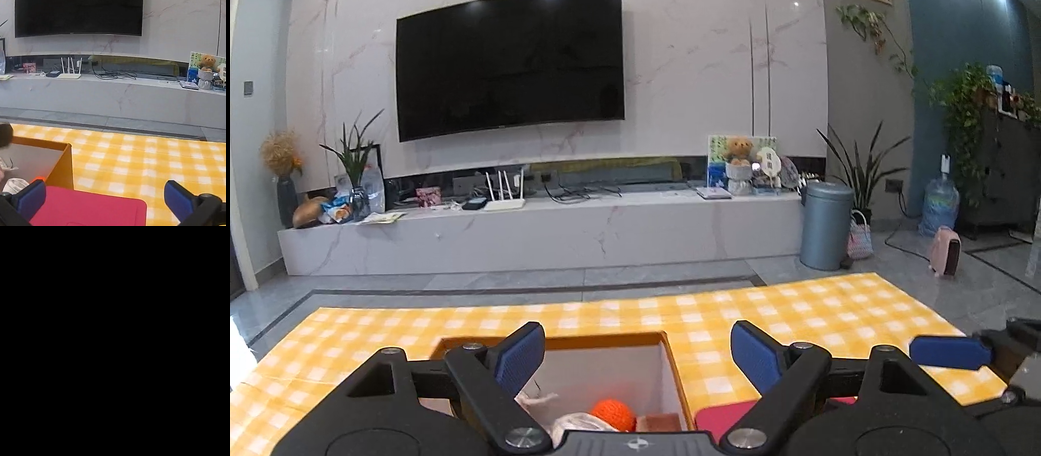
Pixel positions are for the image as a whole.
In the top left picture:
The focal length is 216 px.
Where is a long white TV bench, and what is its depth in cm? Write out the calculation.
Position in the image: (92, 99)
Edges: (89, 114), (93, 76)
Size in pixels = sqrt((93 - 89)^2 + (114 - 76)^2) = 38 px
Physical size ≈ 32.7 cm
Depth = focal length * physical size / size in pixels = 216 * 32.7 / 38 = 185.9 cm
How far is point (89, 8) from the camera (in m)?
1.617
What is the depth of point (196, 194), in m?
0.383
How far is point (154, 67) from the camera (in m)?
1.859
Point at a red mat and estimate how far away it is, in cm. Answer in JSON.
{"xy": [92, 214], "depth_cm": 20.3}
